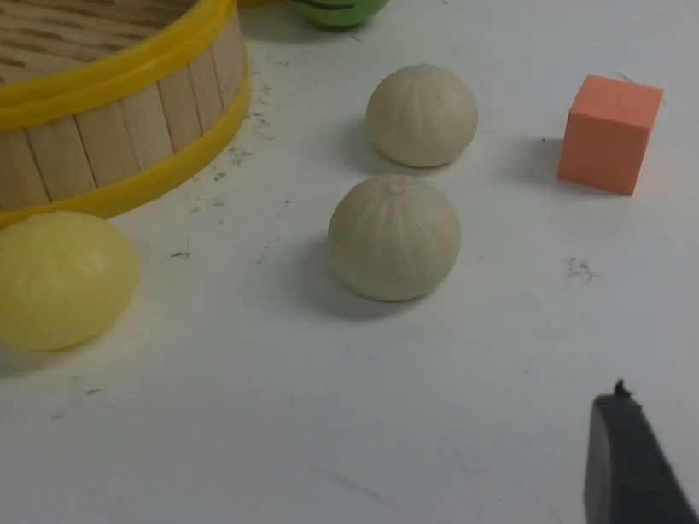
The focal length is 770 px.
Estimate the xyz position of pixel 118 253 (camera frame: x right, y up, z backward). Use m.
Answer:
(-0.081, 0.003, -0.280)

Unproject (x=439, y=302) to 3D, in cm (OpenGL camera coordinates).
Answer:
(3.4, -1.5, -29.1)

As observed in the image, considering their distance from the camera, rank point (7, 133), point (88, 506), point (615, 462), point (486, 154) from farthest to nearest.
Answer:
point (486, 154) > point (7, 133) > point (88, 506) > point (615, 462)

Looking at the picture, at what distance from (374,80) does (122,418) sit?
0.234 m

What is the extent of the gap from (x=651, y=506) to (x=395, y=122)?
0.275 metres

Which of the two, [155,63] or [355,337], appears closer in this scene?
[355,337]

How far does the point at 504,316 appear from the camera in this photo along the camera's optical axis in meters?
0.284

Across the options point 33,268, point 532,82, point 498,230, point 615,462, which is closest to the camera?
point 615,462

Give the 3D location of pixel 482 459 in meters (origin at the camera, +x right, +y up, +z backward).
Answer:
(0.042, -0.062, -0.239)

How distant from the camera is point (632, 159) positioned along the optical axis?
0.322m

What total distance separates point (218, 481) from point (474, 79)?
262 millimetres

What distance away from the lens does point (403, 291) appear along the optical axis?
0.925 ft

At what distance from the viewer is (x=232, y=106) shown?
0.375m

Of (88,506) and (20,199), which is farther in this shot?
(20,199)

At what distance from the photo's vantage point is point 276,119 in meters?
0.392

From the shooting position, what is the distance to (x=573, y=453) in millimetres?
239

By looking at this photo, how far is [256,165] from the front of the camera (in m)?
0.363

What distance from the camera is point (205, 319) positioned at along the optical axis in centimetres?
29.1

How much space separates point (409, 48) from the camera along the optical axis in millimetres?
442

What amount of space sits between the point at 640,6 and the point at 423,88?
0.213 metres

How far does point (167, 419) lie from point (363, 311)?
79 mm

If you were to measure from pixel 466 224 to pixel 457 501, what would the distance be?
13.0 centimetres

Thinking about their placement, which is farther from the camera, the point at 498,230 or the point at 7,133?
the point at 498,230
